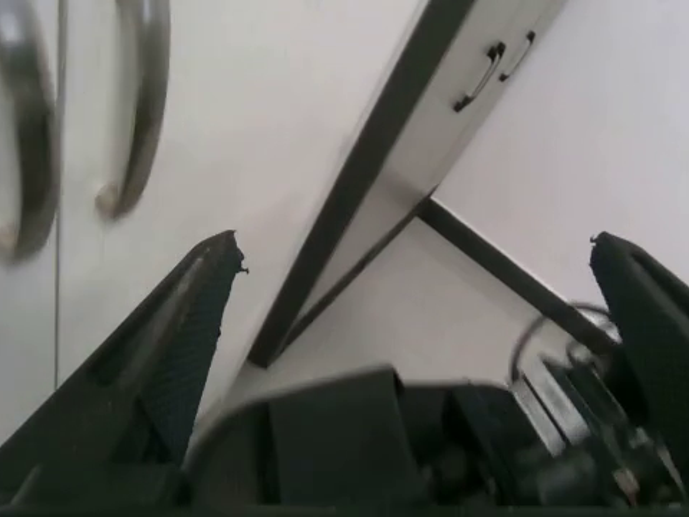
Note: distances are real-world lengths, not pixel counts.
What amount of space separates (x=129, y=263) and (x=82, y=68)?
116 mm

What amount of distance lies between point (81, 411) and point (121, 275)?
8.47 inches

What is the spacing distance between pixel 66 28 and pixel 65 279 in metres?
0.116

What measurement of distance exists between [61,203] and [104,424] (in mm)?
170

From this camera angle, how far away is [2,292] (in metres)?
0.206

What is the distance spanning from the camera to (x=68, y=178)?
0.210 meters

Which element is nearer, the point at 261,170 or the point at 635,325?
the point at 635,325

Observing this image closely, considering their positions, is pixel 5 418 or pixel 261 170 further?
pixel 261 170

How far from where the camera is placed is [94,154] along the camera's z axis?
21.6 centimetres

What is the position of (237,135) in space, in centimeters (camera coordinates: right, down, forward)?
(-7.1, -8.2, 31.7)

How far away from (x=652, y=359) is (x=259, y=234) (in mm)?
356

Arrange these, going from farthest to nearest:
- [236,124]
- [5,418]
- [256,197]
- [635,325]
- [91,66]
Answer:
[256,197]
[236,124]
[5,418]
[91,66]
[635,325]

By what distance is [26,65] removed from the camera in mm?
170

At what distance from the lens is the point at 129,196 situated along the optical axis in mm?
243

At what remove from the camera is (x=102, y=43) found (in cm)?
19.5

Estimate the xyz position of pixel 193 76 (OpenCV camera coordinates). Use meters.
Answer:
(-0.080, -0.096, 0.253)

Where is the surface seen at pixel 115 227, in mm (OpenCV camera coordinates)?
(-119, -16, 251)

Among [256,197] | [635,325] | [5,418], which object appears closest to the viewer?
[635,325]

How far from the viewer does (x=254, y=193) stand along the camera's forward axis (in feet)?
1.236

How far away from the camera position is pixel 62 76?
0.609ft

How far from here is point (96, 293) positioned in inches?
10.33

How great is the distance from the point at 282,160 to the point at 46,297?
0.677ft
